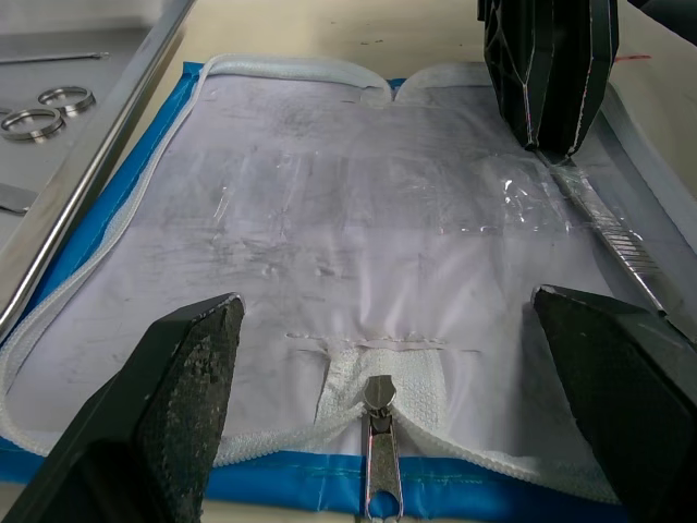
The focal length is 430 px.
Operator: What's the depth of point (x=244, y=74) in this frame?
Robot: 7.2 inches.
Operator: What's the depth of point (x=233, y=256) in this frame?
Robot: 4.3 inches.
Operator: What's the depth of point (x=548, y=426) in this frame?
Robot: 3.2 inches.
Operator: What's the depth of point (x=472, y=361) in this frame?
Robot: 3.5 inches.
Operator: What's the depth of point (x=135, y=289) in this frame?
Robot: 4.1 inches.
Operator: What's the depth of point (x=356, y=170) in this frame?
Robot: 5.2 inches.
